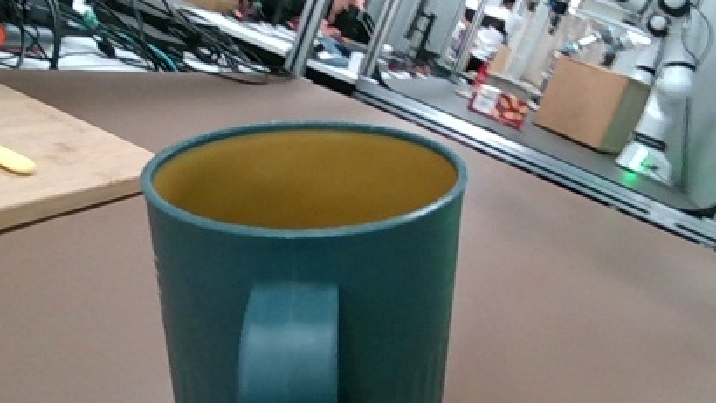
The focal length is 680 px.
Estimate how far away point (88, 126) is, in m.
0.62
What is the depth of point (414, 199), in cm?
18.6
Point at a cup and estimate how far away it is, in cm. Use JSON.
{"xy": [304, 236], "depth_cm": 13.1}
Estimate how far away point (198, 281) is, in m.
0.14
